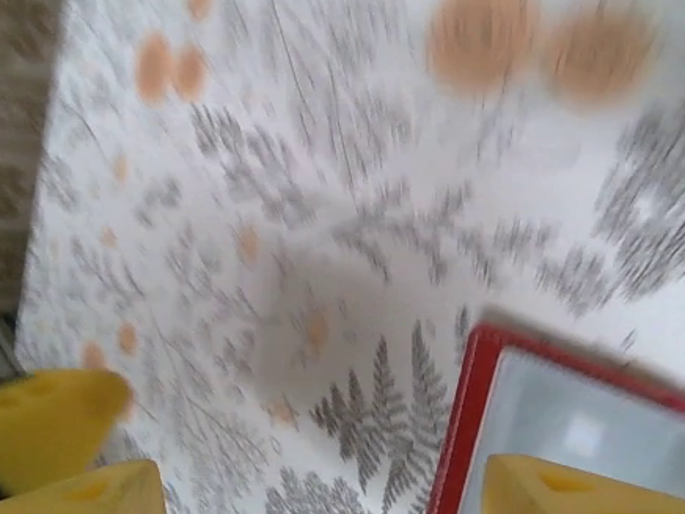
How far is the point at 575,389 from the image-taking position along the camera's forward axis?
175 mm

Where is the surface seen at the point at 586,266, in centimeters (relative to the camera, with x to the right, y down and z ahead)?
(7.1, 0.3, 18.1)

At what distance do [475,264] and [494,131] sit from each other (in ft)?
0.14

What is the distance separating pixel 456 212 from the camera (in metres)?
0.21

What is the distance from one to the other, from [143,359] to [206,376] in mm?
65

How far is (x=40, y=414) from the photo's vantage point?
214 millimetres

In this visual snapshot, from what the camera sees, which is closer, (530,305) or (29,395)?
(530,305)

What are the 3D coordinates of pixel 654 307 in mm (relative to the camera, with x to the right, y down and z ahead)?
(84, 14, 169)

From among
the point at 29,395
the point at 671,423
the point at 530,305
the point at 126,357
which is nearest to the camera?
the point at 671,423

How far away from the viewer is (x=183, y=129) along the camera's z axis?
329mm

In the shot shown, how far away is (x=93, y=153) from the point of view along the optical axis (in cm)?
40.5

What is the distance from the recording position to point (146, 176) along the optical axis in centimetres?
35.6

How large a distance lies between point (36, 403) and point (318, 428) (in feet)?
0.36

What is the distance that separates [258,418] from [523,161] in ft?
0.56

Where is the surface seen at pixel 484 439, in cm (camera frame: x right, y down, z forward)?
(4.4, 5.7, 19.4)

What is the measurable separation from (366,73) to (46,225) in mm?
331

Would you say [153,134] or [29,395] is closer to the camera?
[29,395]

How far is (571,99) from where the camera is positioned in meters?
0.18

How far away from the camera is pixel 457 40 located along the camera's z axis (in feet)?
0.69

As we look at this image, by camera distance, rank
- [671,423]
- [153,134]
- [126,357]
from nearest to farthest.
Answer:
[671,423], [153,134], [126,357]

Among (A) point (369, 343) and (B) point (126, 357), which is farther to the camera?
(B) point (126, 357)

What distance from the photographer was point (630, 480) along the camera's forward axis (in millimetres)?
166

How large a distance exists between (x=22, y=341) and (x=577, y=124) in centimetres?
47.6
